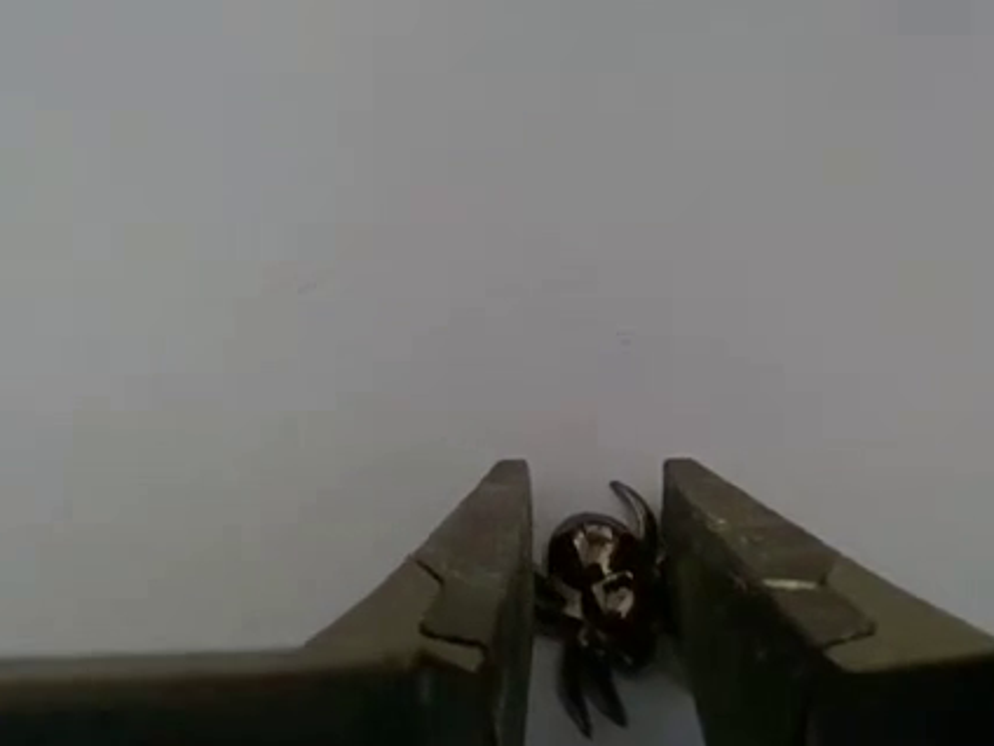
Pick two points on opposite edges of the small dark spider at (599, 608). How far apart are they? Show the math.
Real span ≈ 2.4 cm
Edges: (594, 516), (606, 715)
Span in pixels = √((606 - 594)² + (715 - 516)²) = 199 px
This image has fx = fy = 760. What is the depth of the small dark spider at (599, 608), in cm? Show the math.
Depth = focal length × real span / span in pixels = 760 × 2.4 / 199 = 9.2 cm
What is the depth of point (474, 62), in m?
0.152
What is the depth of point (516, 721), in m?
0.082
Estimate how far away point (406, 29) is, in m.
0.157
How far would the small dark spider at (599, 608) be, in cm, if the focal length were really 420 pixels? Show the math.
Depth = focal length × real span / span in pixels = 420 × 2.4 / 199 = 5.1 cm
